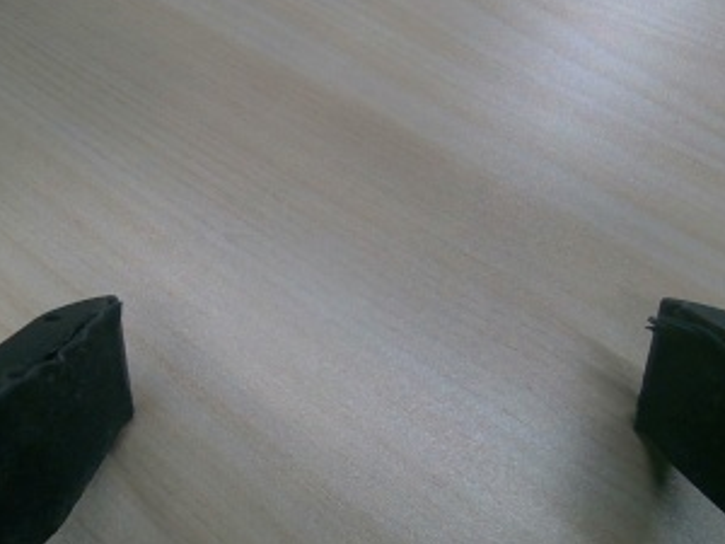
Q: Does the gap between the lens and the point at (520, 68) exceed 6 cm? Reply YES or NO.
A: YES
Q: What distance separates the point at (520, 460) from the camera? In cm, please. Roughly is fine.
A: Roughly 10 cm from the viewpoint.
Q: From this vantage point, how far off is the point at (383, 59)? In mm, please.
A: 141 mm.
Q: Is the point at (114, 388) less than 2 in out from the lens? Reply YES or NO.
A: NO
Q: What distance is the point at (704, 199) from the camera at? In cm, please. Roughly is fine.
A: I'd estimate 12 cm.
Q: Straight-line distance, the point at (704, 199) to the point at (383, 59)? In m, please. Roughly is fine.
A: Looks like 0.08 m.
